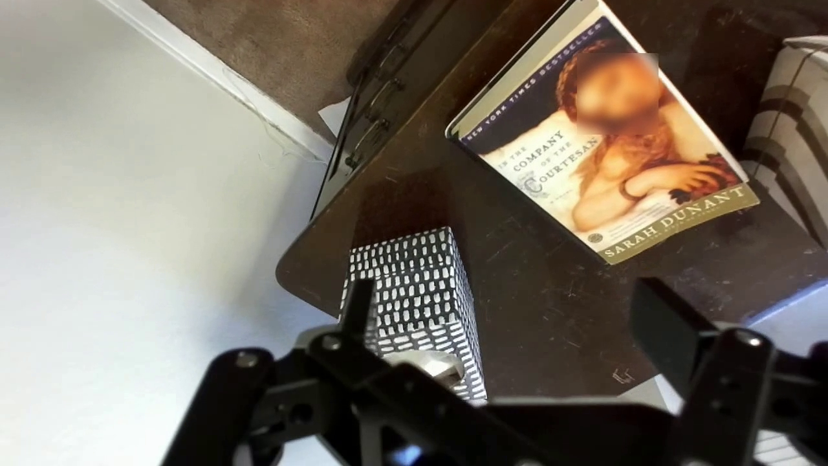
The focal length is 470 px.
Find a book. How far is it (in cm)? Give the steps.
Pixel: (582, 123)
Edge pixels: (552, 217), (675, 88)
Size in pixels = sqrt((675 - 552)**2 + (217 - 88)**2) = 178 px
Real size ~ 13.5 cm
Depth = focal length * real size / size in pixels = 470 * 13.5 / 178 = 35.6 cm
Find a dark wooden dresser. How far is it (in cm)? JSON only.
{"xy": [406, 186], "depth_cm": 45.6}
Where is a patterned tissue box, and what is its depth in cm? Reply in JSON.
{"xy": [412, 264], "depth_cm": 44.6}
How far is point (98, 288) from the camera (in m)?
0.635
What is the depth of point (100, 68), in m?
0.873
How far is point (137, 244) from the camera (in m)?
0.713
